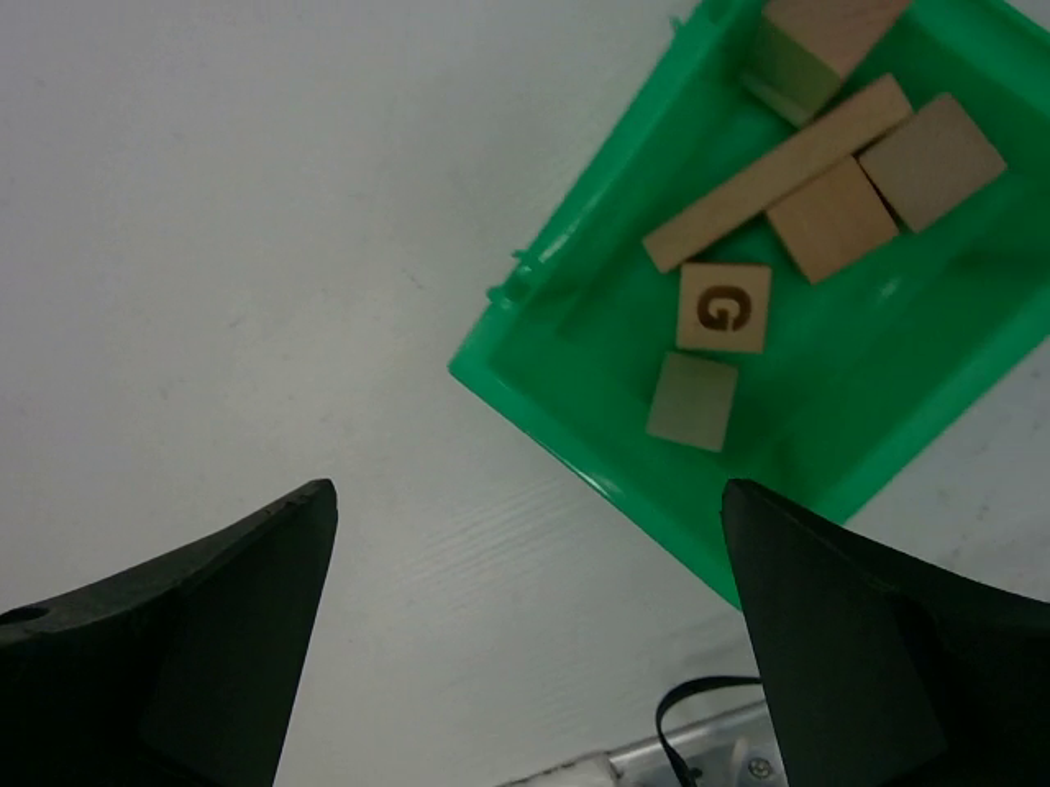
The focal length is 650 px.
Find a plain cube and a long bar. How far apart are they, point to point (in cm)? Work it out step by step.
Plain cube: at (691, 399), depth ≈ 24.2 cm
Long bar: at (775, 172), depth ≈ 20.7 cm
Offset across the image ≈ 7.5 cm
Depth offset = 24.2 - 20.7 = 3.5 cm
Distance = √(offset across the image² + depth offset²) = √(7.5² + 3.5²) = 8.3 cm
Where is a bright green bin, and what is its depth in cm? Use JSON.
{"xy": [558, 351], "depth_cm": 26.0}
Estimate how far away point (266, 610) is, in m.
0.111
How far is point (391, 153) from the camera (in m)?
0.267
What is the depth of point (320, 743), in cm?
36.3
